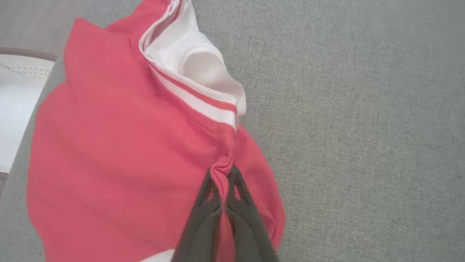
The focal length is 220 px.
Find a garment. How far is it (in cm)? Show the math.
Location: (138, 129)
Opposite edges: (26, 190), (237, 116)
Size in pixels = sqrt((237 - 26)^2 + (190 - 116)^2) = 224 px
True size ≈ 13.5 cm
Distance = focal length * true size / size in pixels = 220 * 13.5 / 224 = 13.3 cm
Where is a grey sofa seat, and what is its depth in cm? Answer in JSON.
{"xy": [370, 60], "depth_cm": 18.2}
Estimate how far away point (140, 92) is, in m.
0.136
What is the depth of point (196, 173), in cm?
12.3
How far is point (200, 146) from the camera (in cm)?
12.5
